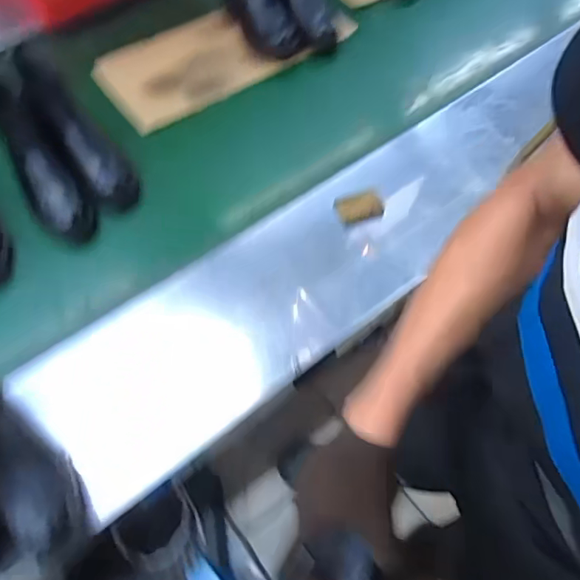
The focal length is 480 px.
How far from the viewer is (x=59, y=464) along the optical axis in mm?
553

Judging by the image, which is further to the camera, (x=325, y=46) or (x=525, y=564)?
(x=325, y=46)

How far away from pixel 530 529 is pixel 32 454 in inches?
19.71

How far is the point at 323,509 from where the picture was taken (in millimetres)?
393

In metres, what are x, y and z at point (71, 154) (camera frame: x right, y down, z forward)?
(-0.356, -0.219, 0.771)

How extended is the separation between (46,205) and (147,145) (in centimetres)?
23.3

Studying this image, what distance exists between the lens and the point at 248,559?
111.7 cm

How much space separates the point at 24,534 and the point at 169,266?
1.974 feet

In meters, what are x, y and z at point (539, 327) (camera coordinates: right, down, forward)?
(0.150, 0.023, 0.301)

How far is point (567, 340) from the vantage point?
0.280 meters

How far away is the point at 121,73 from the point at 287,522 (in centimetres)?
112.4

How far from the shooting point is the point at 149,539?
100.1cm

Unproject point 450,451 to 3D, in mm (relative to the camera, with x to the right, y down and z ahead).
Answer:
(146, 148, 448)

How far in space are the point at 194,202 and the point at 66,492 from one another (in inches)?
24.67

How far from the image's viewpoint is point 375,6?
1116 mm

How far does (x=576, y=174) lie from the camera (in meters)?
0.313

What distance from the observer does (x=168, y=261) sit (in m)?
1.000

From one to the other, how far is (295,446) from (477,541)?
37.87 inches

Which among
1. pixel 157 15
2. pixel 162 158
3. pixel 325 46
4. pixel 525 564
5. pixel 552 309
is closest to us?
pixel 552 309

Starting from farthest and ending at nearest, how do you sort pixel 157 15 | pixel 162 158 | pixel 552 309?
pixel 157 15, pixel 162 158, pixel 552 309

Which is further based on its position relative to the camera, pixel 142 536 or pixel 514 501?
pixel 142 536

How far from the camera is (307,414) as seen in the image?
1343 millimetres

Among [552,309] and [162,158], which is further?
[162,158]
